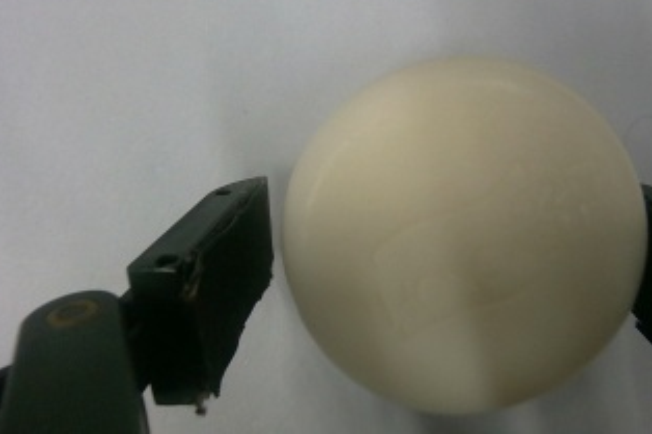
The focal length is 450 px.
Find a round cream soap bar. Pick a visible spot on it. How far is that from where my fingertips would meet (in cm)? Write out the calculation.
Where the fingertips would meet: pixel (427, 210), depth ≈ 11.2 cm
Round cream soap bar: pixel (464, 229), depth ≈ 7.5 cm
Forward = object depth − fingertip depth = 7.5 − 11.2 = -3.7 cm
Right of the fingertips ≈ 0.3 cm
Down from the fingertips ≈ 0.1 cm
Total distance = √(forward² + right² + down²) = √((-3.7)² + 0.3² + 0.1²) = 3.7 cm
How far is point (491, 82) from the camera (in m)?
0.074
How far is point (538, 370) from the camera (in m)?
0.079
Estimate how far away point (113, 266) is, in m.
0.113
